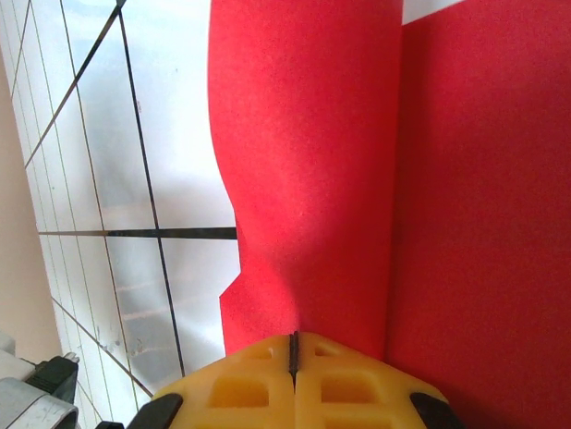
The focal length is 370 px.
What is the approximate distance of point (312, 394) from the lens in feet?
0.206

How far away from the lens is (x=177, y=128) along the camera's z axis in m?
0.134

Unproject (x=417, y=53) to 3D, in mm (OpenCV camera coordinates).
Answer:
(22, -27, 62)

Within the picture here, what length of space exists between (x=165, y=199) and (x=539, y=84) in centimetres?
13.4

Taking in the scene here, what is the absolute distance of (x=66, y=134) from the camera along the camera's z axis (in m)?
0.284

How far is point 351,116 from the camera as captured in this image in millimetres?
69

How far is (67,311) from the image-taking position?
1.465ft

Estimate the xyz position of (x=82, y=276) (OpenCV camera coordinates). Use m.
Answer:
(-0.186, 0.057, 0.332)

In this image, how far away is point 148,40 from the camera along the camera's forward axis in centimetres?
14.1

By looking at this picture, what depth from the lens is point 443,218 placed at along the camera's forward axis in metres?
0.062

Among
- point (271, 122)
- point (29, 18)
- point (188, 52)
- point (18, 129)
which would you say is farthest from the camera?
point (18, 129)

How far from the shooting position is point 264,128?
8.4cm

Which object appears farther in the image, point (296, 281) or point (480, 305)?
point (296, 281)

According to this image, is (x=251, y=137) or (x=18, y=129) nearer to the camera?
(x=251, y=137)

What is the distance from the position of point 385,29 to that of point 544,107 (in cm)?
2.9

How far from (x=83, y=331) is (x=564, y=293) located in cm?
42.8

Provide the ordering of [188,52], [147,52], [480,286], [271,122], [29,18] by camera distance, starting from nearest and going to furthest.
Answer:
1. [480,286]
2. [271,122]
3. [188,52]
4. [147,52]
5. [29,18]

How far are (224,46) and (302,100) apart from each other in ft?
0.099

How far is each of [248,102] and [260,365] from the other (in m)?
0.059

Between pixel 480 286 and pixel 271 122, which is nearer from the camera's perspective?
pixel 480 286

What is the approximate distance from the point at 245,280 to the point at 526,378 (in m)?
0.075

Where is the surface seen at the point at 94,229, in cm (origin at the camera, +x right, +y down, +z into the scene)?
(-13.8, 1.1, 26.2)

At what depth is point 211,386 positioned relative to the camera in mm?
67
